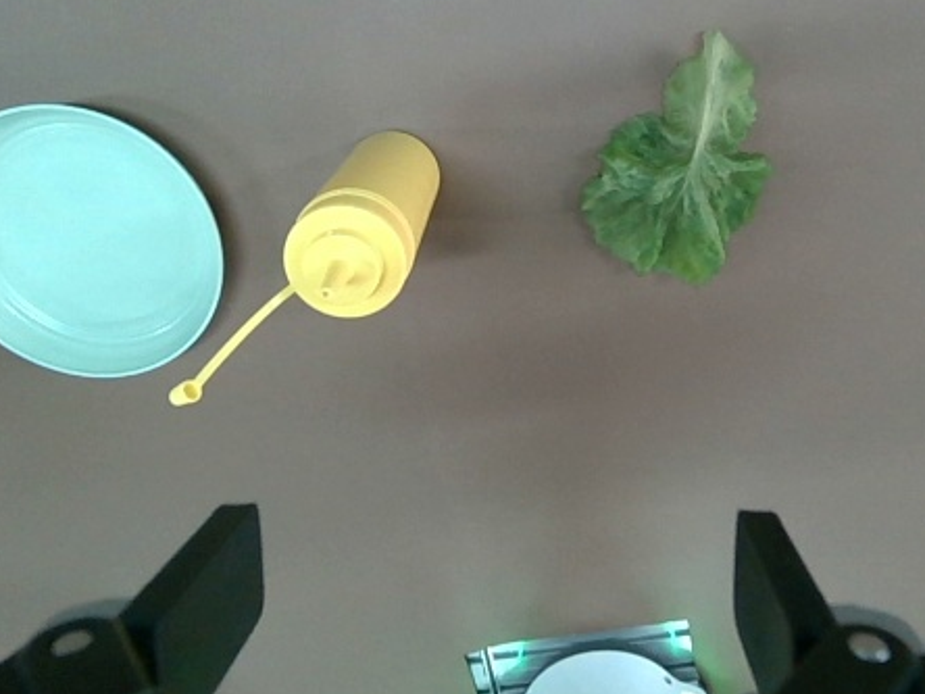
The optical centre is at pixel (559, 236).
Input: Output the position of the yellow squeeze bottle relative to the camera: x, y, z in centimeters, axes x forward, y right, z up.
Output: 39.7, -9.5, 0.6
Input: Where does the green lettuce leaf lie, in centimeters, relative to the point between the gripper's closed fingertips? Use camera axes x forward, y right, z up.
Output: 37.8, 9.5, 9.9
